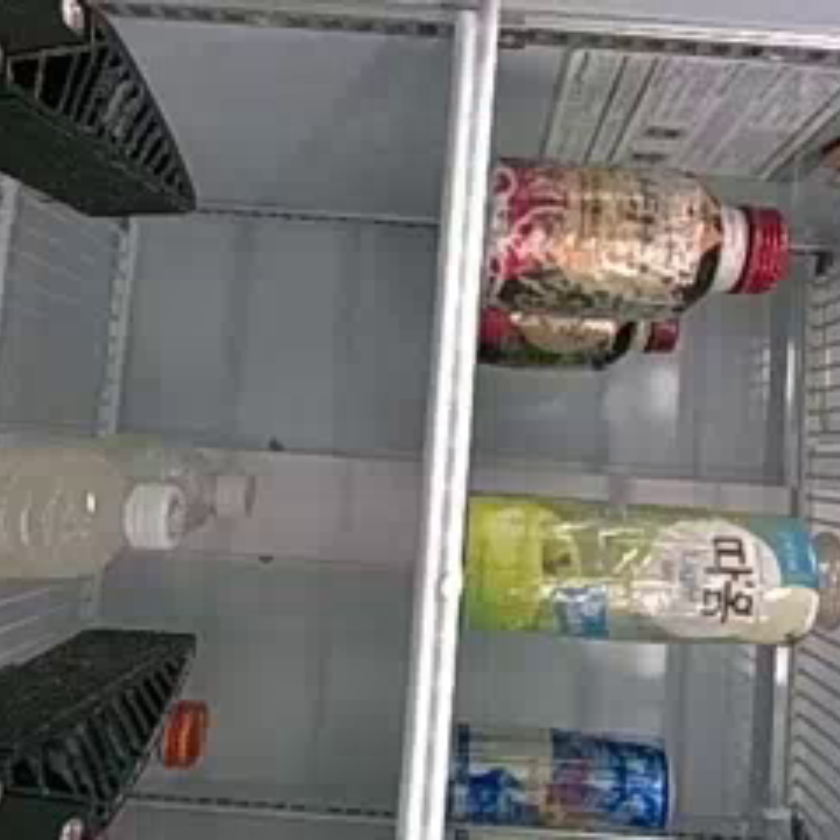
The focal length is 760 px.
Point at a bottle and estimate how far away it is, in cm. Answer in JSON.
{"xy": [586, 568], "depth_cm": 30.0}
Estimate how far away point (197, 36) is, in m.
0.347
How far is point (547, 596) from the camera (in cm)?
29.9
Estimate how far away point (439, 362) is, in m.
0.269
